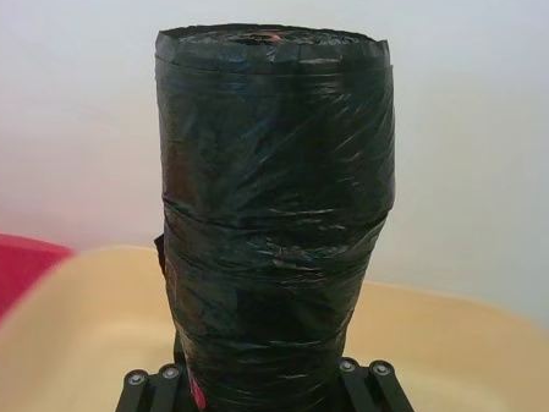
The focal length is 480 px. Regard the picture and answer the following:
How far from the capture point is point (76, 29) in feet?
1.21

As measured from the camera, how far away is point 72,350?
0.36 m

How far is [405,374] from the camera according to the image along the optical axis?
1.267 ft

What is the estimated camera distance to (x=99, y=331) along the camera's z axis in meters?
0.38

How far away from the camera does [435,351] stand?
382 mm

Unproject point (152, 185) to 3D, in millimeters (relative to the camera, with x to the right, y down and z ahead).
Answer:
(-110, -19, 426)

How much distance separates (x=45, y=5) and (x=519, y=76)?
1.172ft

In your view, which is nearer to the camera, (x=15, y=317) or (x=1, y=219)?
(x=15, y=317)

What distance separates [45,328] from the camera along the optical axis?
1.067ft

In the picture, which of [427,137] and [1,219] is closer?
[427,137]

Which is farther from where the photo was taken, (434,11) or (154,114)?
(154,114)

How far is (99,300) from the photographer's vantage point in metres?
0.38

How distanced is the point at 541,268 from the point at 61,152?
0.43 m

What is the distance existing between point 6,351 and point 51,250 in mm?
102

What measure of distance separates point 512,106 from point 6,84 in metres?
0.40

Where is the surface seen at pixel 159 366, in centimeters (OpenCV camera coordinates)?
(-9.0, 12.5, 36.5)

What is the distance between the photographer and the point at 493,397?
37.3 centimetres

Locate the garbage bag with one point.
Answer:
(270, 220)
